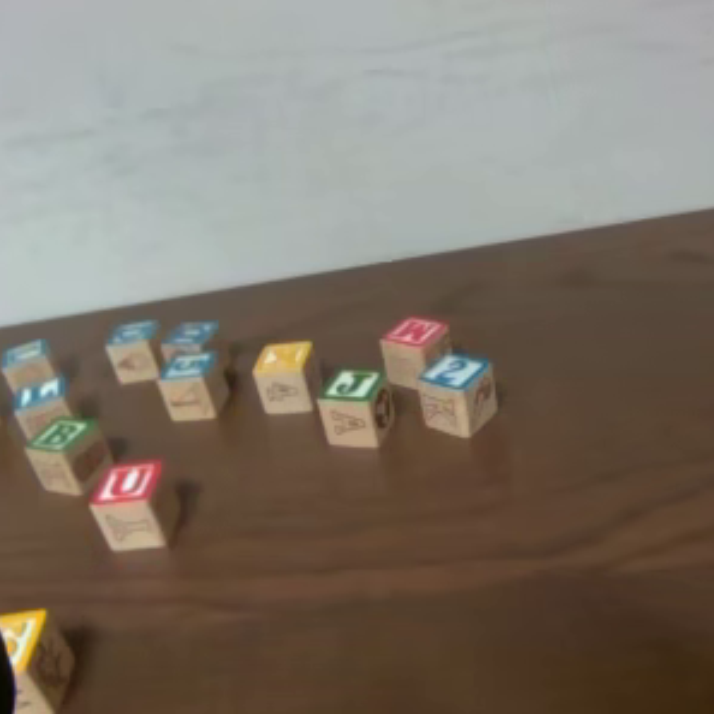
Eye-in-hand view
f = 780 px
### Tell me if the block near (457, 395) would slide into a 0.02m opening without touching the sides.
no

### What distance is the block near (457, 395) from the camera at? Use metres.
0.394

